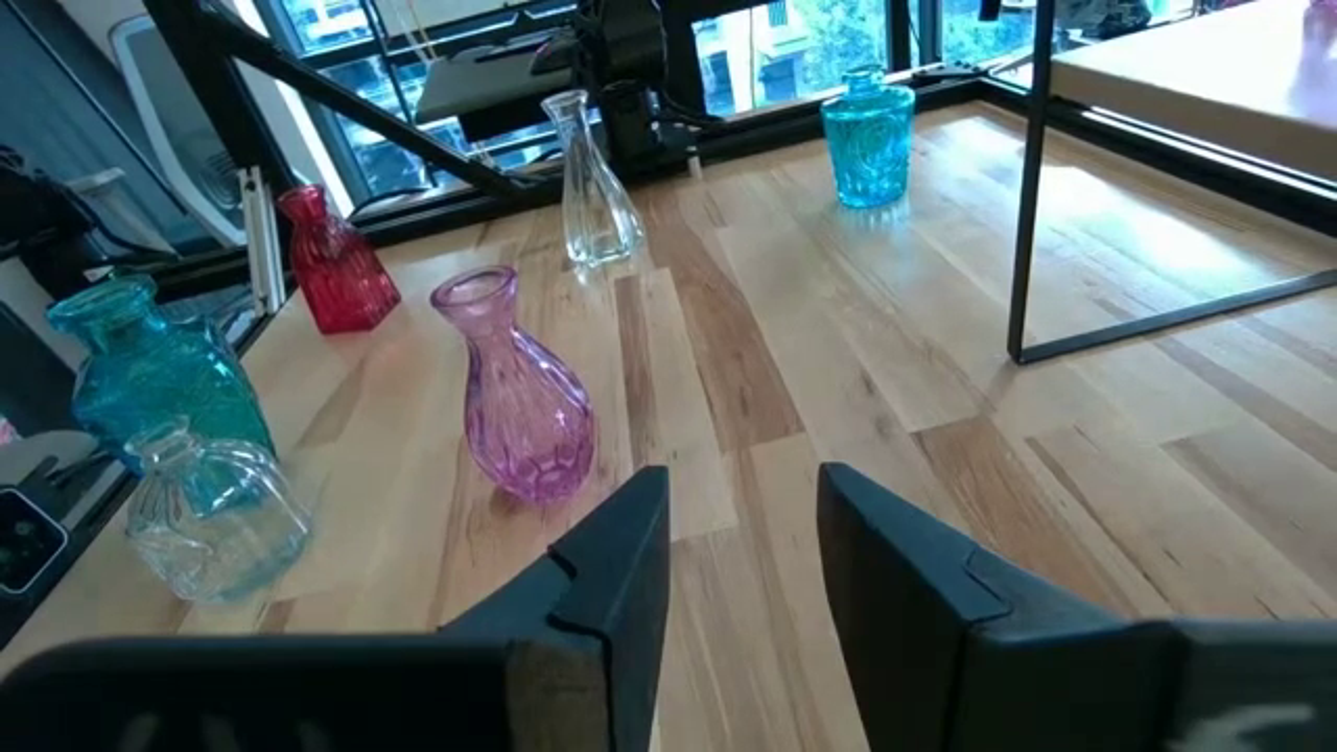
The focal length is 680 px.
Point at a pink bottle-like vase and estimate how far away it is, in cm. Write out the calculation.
Location: (527, 400)
Edges: (487, 269), (550, 503)
Size in the image = √((550 - 487)² + (503 - 269)²) = 242 px
Real size ≈ 11.2 cm
Depth = focal length × real size / size in the image = 680 × 11.2 / 242 = 31.5 cm
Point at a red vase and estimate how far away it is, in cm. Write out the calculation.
Location: (349, 291)
Edges: (284, 193), (370, 329)
Size in the image = √((370 - 284)² + (329 - 193)²) = 161 px
Real size ≈ 11.9 cm
Depth = focal length × real size / size in the image = 680 × 11.9 / 161 = 50.3 cm
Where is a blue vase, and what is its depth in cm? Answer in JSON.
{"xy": [159, 372], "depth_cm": 33.1}
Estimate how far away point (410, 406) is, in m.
0.436
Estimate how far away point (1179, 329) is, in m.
0.342
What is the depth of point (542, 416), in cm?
30.7
